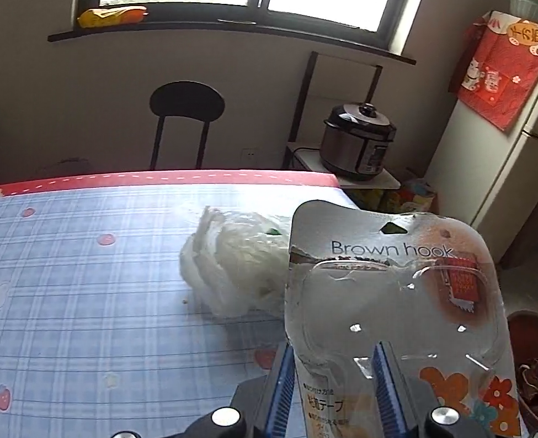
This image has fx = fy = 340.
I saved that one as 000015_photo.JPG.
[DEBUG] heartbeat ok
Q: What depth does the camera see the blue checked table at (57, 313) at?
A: 0.331 metres
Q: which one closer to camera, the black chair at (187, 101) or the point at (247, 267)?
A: The point at (247, 267)
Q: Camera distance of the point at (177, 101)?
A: 0.984 metres
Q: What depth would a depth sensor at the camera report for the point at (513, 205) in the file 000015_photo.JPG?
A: 1.397 metres
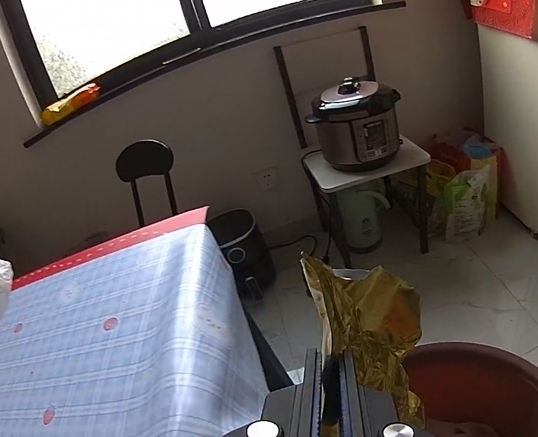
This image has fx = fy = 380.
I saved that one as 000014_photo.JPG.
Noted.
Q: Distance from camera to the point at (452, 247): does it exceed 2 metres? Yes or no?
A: No
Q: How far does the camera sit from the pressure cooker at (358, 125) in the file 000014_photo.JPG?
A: 1.098 metres
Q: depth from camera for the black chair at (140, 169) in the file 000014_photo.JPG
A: 1.140 metres
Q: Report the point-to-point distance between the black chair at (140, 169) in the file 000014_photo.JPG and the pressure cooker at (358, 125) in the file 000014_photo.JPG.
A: 0.681 metres
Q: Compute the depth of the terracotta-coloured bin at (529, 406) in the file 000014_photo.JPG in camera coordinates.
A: 0.264 metres
